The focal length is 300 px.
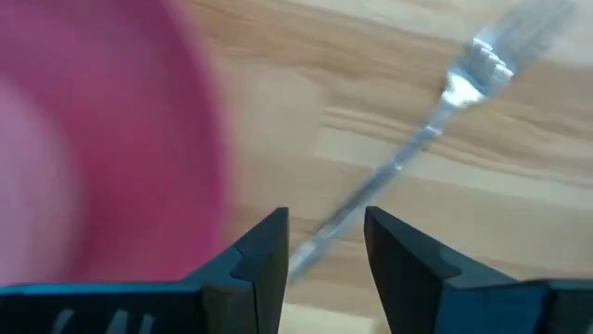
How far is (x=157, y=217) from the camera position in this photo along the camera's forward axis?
0.171m

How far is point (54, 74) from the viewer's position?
16.4cm

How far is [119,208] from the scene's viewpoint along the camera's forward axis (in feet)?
0.566

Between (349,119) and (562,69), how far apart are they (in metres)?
0.121

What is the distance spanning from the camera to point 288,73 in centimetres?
16.7

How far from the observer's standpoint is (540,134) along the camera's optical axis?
17.0cm

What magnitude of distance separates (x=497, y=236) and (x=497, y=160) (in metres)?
0.045

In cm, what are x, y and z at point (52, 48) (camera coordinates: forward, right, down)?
(16.0, -13.3, -6.4)

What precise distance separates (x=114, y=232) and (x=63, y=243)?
31 millimetres

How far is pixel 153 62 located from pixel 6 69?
8.3 cm

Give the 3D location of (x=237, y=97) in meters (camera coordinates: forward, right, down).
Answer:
(0.169, -0.035, -0.039)

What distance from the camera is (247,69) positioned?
16.7cm

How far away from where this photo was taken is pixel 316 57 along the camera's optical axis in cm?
16.6

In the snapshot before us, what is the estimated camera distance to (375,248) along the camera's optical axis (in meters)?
0.094

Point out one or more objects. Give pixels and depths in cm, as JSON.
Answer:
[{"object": "fork", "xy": [483, 70], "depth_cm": 16.6}]
